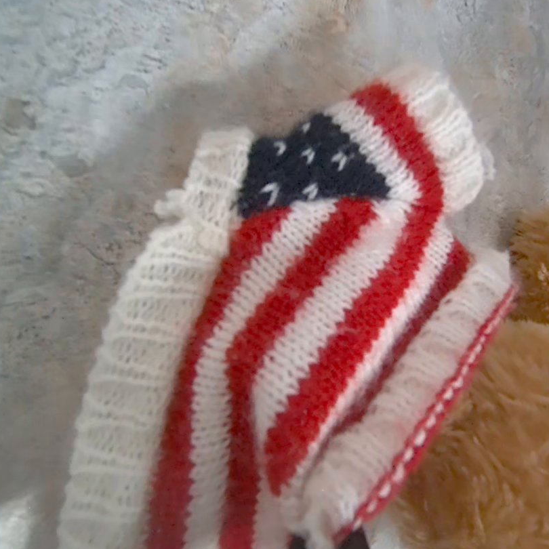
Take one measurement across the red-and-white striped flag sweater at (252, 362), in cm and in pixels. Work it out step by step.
Actual span ≈ 7.1 cm
Opposite edges: (119, 289), (422, 456)
Span in pixels = √((422 - 119)² + (456 - 289)²) = 346 px
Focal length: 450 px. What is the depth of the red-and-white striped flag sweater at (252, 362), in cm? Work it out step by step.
Depth = focal length × actual span / span in pixels = 450 × 7.1 / 346 = 9.2 cm
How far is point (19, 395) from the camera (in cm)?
10.3
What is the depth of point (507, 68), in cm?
19.7
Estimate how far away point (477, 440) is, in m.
0.122
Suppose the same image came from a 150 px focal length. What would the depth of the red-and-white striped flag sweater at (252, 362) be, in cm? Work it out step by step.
Depth = focal length × actual span / span in pixels = 150 × 7.1 / 346 = 3.1 cm
